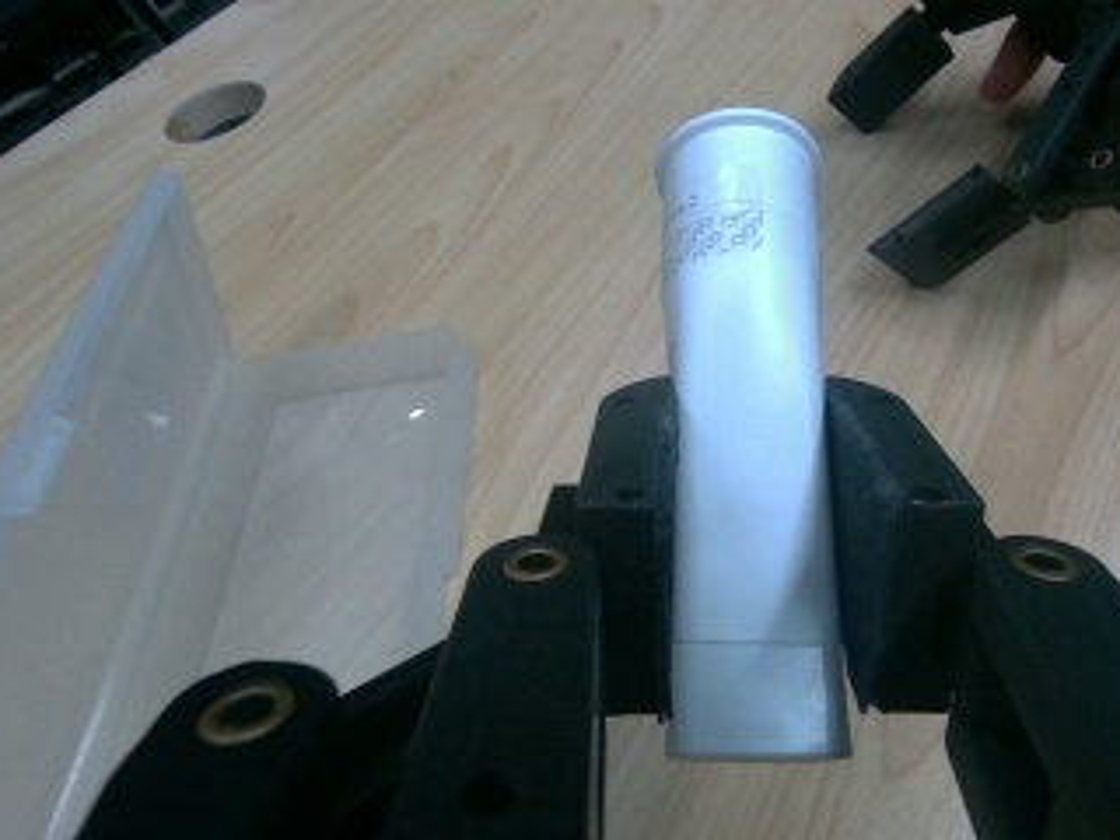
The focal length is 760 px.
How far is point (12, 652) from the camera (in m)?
0.130
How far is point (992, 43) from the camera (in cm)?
30.4
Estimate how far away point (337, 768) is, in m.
0.062
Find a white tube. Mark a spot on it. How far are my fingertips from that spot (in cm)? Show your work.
Where the fingertips would meet: at (740, 471), depth ≈ 11.4 cm
White tube: at (754, 624), depth ≈ 8.8 cm
Forward = object depth − fingertip depth = 8.8 − 11.4 = -2.6 cm
Right of the fingertips ≈ 0.0 cm
Down from the fingertips ≈ 1.6 cm
Straight-line distance = √(forward² + right² + down²) = √((-2.6)² + 0.0² + 1.6²) = 3.1 cm
